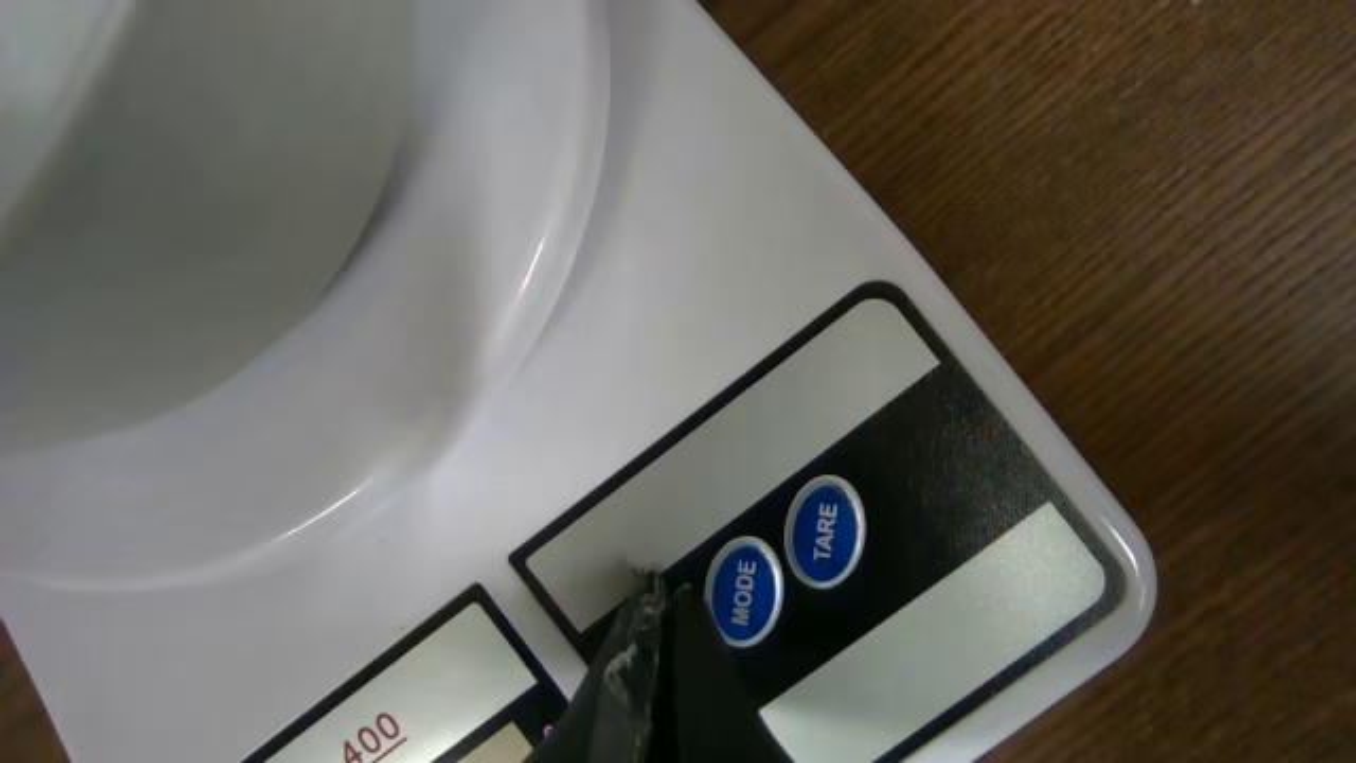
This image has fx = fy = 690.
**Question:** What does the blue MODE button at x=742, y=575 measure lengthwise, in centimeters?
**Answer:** 1.6 centimeters

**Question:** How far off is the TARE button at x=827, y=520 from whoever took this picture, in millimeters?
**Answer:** 97 millimeters

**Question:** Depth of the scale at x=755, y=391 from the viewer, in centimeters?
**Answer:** 9.8 centimeters

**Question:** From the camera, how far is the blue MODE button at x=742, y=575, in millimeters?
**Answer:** 98 millimeters

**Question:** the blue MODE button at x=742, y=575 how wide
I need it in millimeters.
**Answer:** 11 millimeters

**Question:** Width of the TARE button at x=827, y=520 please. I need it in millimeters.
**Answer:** 11 millimeters

